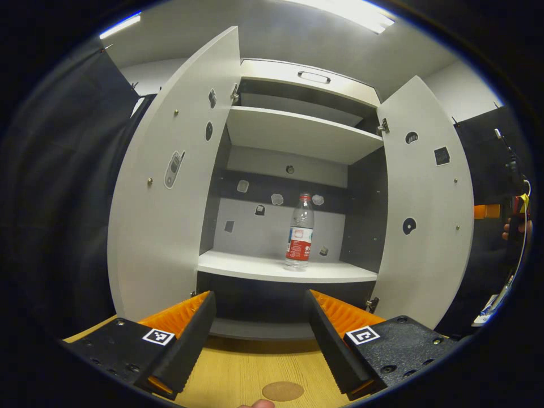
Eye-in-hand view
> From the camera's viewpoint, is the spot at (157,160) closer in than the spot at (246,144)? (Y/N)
Y
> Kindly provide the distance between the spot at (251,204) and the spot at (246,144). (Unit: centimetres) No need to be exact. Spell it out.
Twenty-five centimetres
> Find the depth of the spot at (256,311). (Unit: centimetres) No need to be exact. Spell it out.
Fifty centimetres
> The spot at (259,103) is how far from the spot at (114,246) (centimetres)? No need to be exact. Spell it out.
Sixty-eight centimetres
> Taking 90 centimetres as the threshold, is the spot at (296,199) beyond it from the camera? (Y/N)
N
